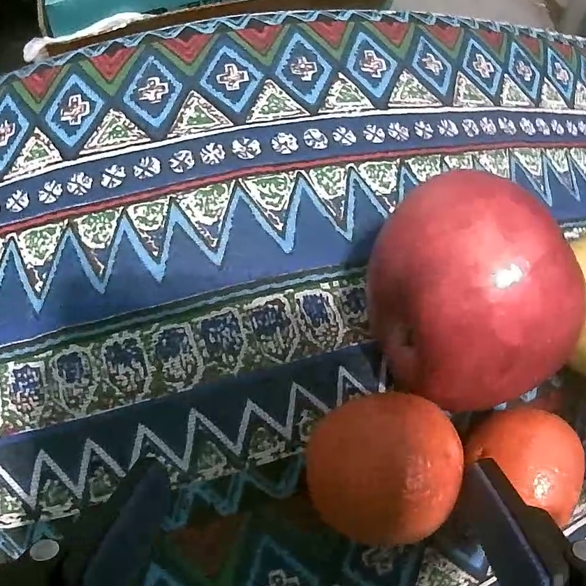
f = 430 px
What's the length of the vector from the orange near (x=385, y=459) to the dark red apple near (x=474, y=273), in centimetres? 5 centimetres
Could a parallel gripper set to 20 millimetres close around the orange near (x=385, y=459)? No
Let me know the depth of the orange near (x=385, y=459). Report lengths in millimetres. 103 millimetres
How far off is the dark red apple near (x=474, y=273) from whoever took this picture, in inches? 4 inches
